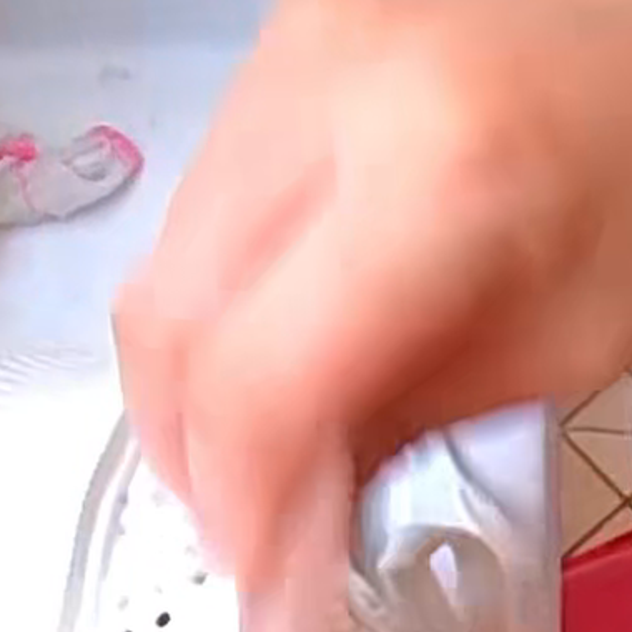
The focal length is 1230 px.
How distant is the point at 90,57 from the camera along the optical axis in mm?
487

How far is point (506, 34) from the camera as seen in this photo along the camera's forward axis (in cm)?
15.5

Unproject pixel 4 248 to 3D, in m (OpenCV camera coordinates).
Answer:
(-0.119, -0.026, 0.465)

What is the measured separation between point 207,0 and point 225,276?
337 millimetres

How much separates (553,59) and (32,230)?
1.114 ft

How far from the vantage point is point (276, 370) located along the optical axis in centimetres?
15.0

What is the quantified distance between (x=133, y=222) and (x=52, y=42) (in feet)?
0.262

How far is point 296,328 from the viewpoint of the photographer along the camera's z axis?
0.490 ft

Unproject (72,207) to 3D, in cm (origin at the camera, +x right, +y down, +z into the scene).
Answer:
(-9.4, -4.2, 46.9)

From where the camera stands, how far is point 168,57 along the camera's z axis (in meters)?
0.483

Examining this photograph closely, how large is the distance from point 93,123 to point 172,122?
0.034 meters

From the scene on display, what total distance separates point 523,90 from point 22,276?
0.343m

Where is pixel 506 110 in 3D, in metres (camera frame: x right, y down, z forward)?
(0.023, -0.025, 0.152)

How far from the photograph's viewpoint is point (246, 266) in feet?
0.518

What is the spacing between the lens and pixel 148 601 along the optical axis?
0.223 metres

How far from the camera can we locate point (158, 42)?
482 mm

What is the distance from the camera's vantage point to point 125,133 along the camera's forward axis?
49.2 centimetres

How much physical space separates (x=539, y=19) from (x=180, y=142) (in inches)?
13.25
